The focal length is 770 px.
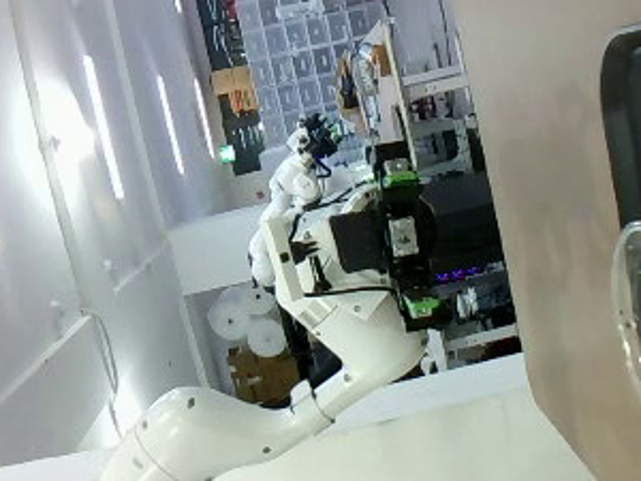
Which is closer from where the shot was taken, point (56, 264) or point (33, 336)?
point (33, 336)

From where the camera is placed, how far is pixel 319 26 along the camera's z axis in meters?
6.045

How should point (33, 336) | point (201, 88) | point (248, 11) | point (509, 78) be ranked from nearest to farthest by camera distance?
point (509, 78)
point (33, 336)
point (248, 11)
point (201, 88)

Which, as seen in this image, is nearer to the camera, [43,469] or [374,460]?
[374,460]

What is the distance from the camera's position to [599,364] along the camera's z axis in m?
0.687

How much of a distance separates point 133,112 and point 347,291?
517.5cm

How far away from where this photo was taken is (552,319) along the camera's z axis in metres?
0.828

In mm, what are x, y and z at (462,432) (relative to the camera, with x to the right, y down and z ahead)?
(355, 483, 1856)

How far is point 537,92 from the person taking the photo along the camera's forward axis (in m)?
0.703

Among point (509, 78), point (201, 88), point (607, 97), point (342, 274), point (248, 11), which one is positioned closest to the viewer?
point (607, 97)

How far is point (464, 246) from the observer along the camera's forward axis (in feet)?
8.393

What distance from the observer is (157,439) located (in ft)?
2.590

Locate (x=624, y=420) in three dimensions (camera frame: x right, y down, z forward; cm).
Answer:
(27.6, 16.2, 64.4)

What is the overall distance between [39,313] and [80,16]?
2.189m

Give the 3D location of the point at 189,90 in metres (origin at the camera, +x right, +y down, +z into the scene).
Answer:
(-1.167, -1.325, 6.618)

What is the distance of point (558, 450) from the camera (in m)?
1.861

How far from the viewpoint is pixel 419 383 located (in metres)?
2.031

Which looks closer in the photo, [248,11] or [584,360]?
[584,360]

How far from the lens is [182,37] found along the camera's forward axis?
258.35 inches

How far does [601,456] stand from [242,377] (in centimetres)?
638.4

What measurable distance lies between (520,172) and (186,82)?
609.2 cm

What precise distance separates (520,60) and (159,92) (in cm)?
554.0

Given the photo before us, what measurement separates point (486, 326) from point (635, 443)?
251.6 centimetres
